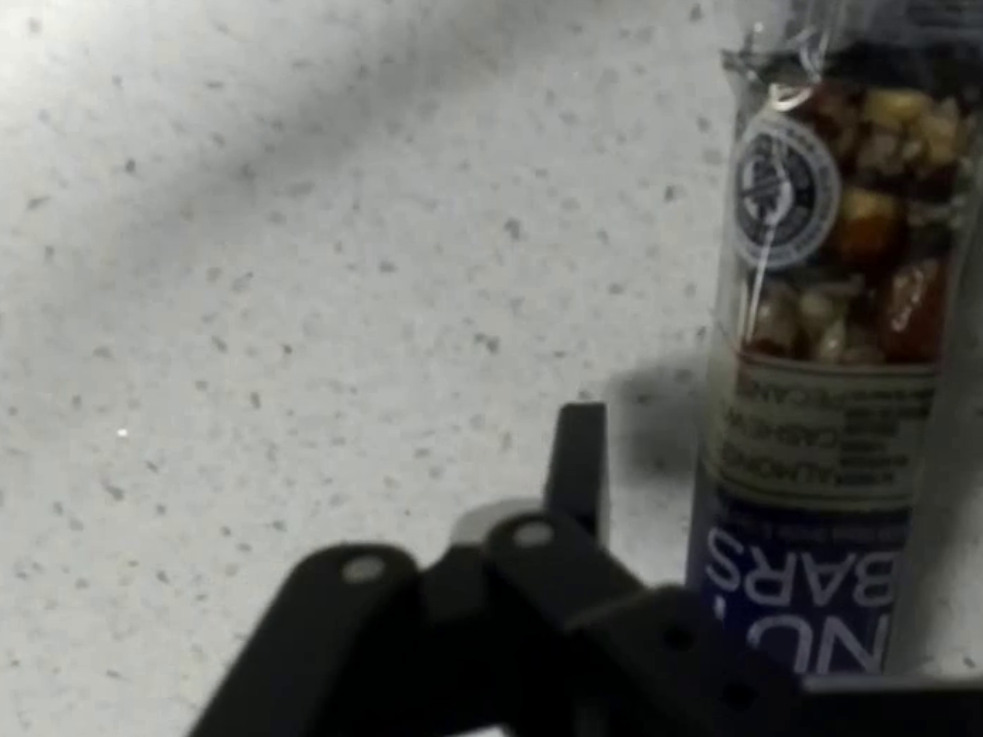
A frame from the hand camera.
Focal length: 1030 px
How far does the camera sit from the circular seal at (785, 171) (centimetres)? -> About 13 cm
